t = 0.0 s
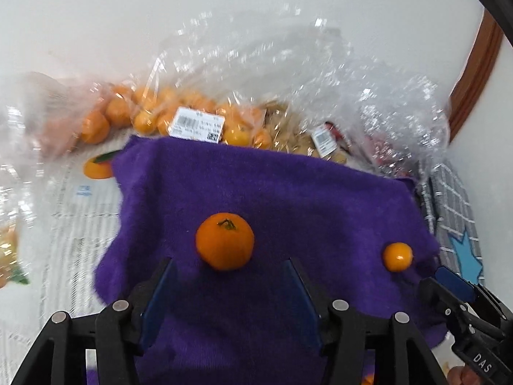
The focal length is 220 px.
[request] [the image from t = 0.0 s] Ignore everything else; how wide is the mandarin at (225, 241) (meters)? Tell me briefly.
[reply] 0.043 m or so.
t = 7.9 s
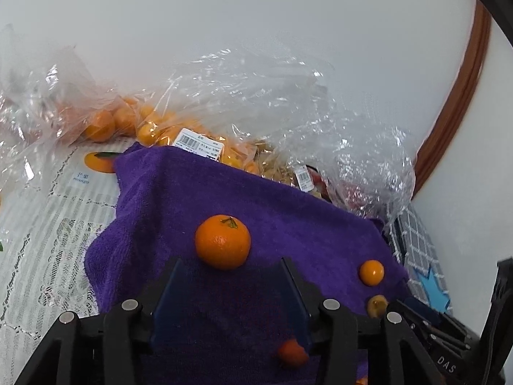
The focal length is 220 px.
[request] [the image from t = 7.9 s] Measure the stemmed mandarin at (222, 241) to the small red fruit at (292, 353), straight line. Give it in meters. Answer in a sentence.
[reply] They're about 0.095 m apart.
